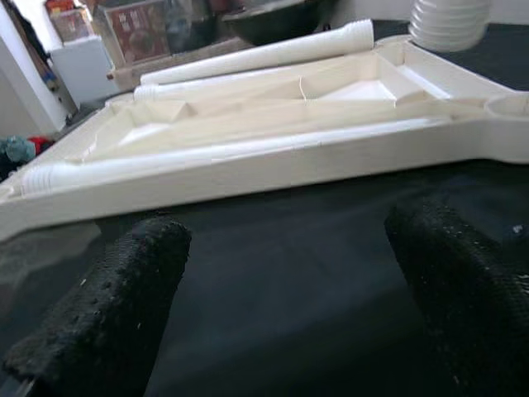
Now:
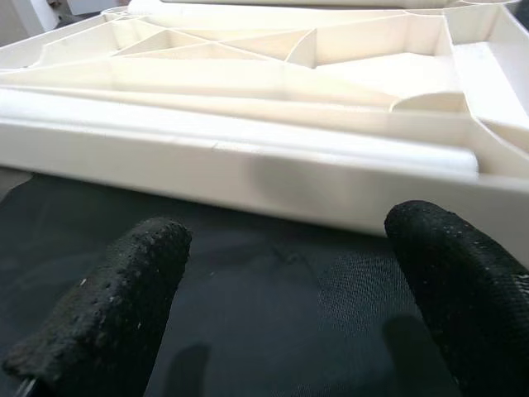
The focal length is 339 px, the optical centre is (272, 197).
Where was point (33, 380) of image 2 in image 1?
on the gripper
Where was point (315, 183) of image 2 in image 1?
moved
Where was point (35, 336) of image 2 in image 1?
on the gripper
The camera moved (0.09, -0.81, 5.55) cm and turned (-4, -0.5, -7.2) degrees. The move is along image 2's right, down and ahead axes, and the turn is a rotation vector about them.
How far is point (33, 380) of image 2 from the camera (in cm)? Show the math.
Same point in image 1: it moves with the camera, so can't triangulate
Estimated depth ≈ 5.0 cm
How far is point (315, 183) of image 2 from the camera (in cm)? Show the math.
Same point in image 1: it moved, so can't triangulate
Estimated depth ≈ 13.8 cm
